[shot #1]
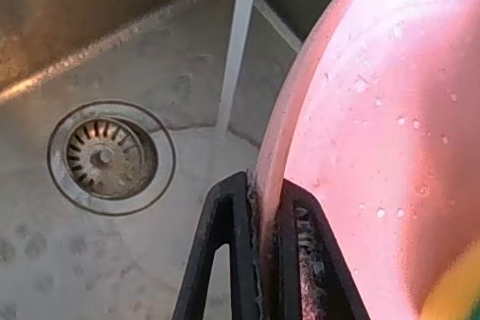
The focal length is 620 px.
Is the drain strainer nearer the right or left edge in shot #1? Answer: Left.
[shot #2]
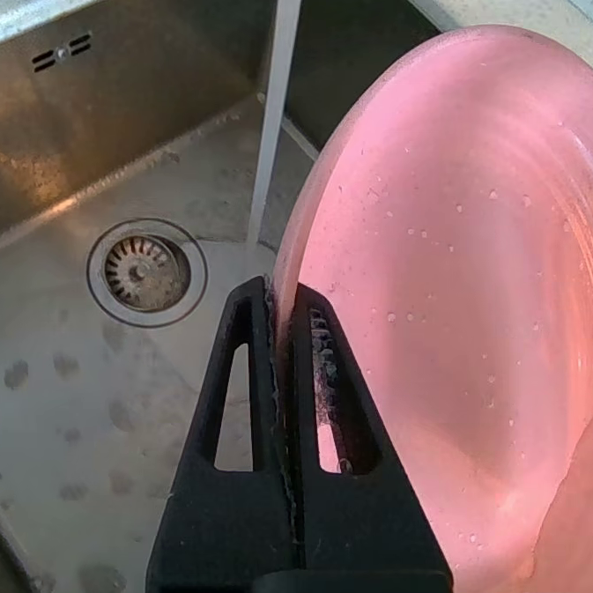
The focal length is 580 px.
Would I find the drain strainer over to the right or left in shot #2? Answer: Left.
